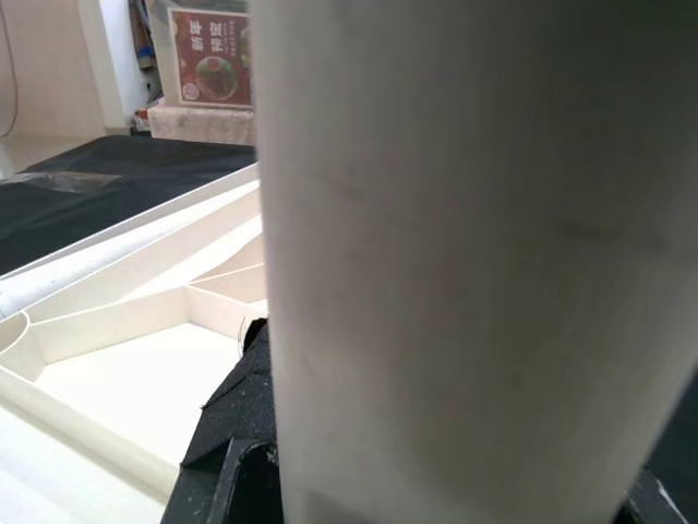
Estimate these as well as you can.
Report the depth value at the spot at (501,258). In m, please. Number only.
0.05
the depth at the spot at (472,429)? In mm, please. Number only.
56
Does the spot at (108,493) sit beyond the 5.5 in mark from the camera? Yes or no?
yes
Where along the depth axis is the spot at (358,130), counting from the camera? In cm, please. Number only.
5
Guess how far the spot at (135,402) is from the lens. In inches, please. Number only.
10
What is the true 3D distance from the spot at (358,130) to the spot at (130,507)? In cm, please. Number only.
22
